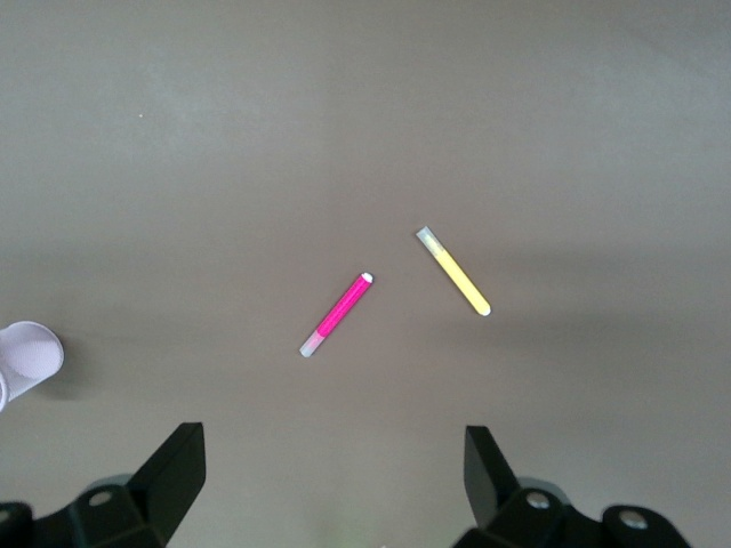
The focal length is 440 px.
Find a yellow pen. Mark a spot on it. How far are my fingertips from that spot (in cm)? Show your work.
Where the fingertips would meet: at (339, 436), depth ~ 16.4 cm
Yellow pen: at (425, 234), depth ~ 52.0 cm
Ahead = object depth - fingertip depth = 52.0 - 16.4 = 35.6 cm
Right of the fingertips ~ 7.8 cm
Down from the fingertips ~ -10.8 cm
Straight-line distance = sqrt(ahead**2 + right**2 + down**2) = sqrt(35.6**2 + 7.8**2 + (-10.8)**2) = 38.0 cm
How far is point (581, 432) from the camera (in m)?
0.584
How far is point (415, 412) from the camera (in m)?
0.586
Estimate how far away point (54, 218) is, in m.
0.537
